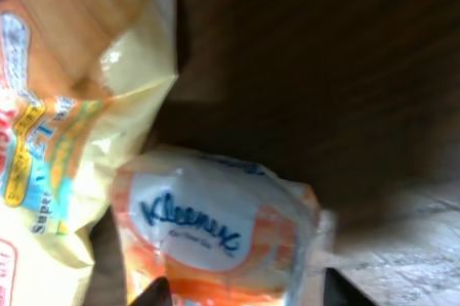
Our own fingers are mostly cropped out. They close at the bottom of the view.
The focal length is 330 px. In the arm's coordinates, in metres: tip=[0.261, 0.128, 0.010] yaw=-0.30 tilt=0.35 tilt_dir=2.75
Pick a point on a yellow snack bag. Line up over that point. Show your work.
Yellow snack bag: pixel (6, 151)
Going straight down, the gripper lands at: (238, 302)
Offset right in the image ≈ -0.070 m
Offset up in the image ≈ 0.039 m
Image right, in the arm's axes = (cos(yaw), sin(yaw)) = (cos(-0.30), sin(-0.30)) = (0.955, -0.296)
Image up, in the arm's axes = (-sin(yaw), cos(yaw)) = (0.296, 0.955)
Move = offset right × image right + offset up × image up = -0.070 × (0.955, -0.296) + 0.039 × (0.296, 0.955) = (-0.055, 0.058) m
Goal = tip + move = (0.261, 0.128) + (-0.055, 0.058) = (0.206, 0.186) m
Distance to move = √((-0.055)² + 0.058²) = 0.080 m
Lined up to begin with (within 0.02 m)? 0.080 ≥ 0.02, so no
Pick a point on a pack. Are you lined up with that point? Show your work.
Pack: pixel (221, 254)
Going straight down, the gripper lands at: (238, 302)
Offset right in the image ≈ -0.004 m
Offset up in the image ≈ 0.019 m
Image right, in the arm's axes = (cos(yaw), sin(yaw)) = (cos(-0.30), sin(-0.30)) = (0.955, -0.296)
Image up, in the arm's axes = (-sin(yaw), cos(yaw)) = (0.296, 0.955)
Move = offset right × image right + offset up × image up = -0.004 × (0.955, -0.296) + 0.019 × (0.296, 0.955) = (0.002, 0.019) m
Goal = tip + move = (0.261, 0.128) + (0.002, 0.019) = (0.263, 0.147) m
Distance to move = √(0.002² + 0.019²) = 0.019 m
Lined up (within 0.02 m)? 0.019 < 0.02, so yes
